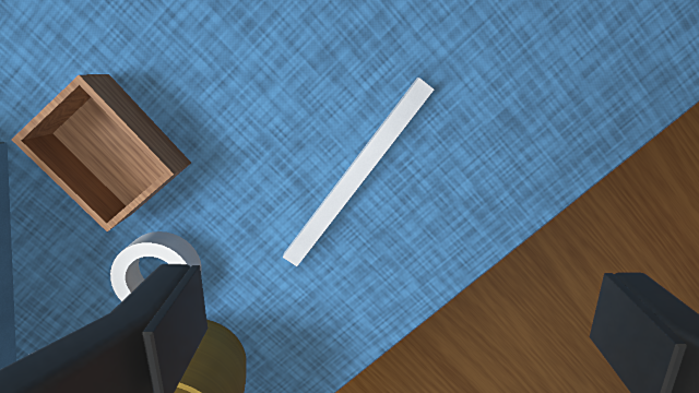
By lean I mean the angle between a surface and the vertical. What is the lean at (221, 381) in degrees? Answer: about 1°
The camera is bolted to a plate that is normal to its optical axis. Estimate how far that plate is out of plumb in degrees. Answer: about 74°
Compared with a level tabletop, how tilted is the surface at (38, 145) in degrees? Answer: about 90°
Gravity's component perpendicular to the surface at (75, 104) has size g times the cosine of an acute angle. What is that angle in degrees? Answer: about 89°
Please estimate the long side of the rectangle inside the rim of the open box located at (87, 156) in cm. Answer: about 6.0 cm
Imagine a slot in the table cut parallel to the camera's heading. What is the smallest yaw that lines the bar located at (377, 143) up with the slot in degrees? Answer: about 40°
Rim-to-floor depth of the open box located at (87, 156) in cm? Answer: about 2.7 cm
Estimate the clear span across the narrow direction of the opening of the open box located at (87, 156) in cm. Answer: about 4.6 cm
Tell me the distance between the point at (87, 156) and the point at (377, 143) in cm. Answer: about 17.3 cm
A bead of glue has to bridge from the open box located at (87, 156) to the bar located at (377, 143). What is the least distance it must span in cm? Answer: about 7.9 cm
